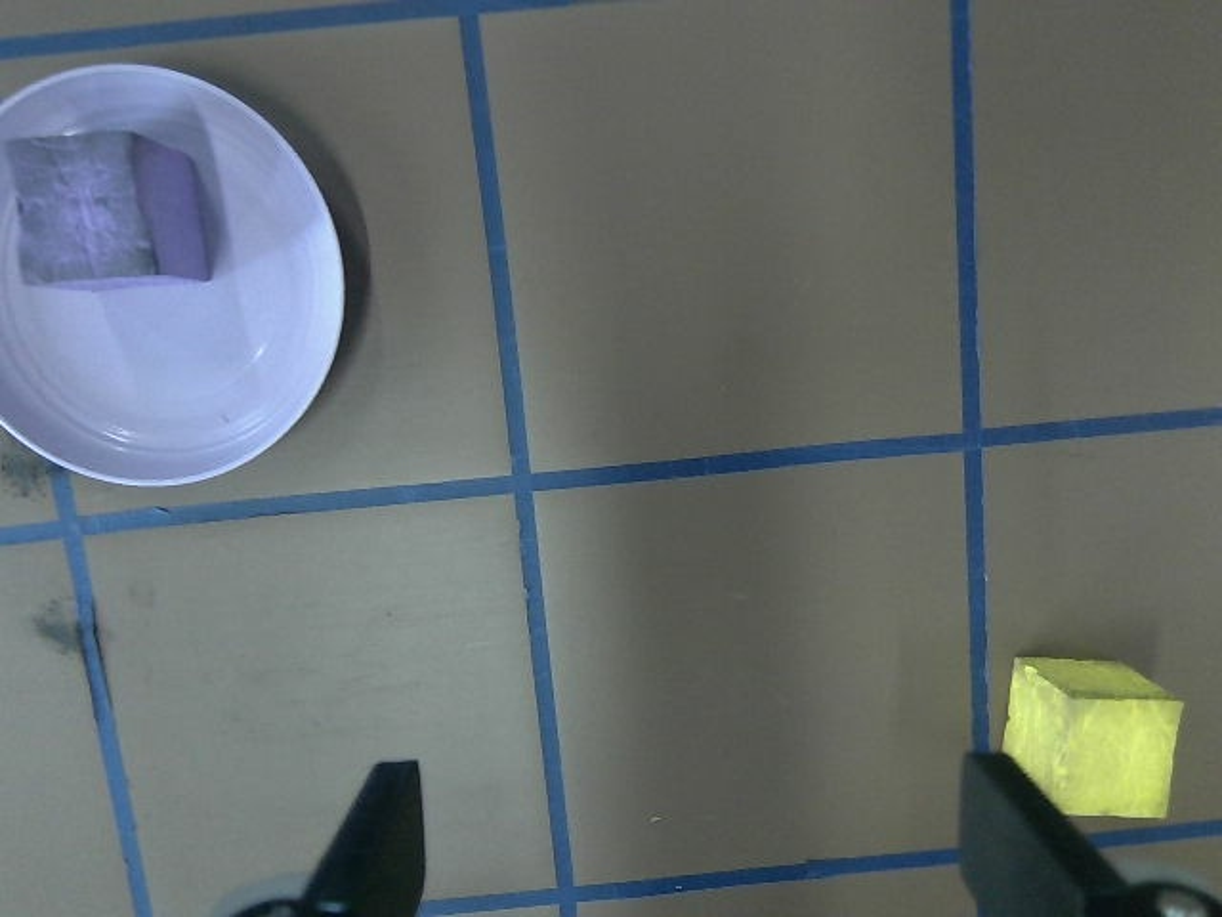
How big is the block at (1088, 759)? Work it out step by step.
Physical size ~ 8.2 cm
Endpoints: (1081, 815), (1101, 662)
Size in the image = sqrt((1101 - 1081)**2 + (815 - 662)**2) = 154 px
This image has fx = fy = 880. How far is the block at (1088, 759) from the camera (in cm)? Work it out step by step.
Depth = focal length * physical size / size in the image = 880 * 8.2 / 154 = 46.9 cm
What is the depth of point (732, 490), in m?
0.472
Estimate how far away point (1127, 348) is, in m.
0.465
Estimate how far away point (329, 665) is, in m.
0.481
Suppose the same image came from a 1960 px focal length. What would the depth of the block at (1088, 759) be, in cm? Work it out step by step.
Depth = focal length * physical size / size in the image = 1960 * 8.2 / 154 = 104.4 cm
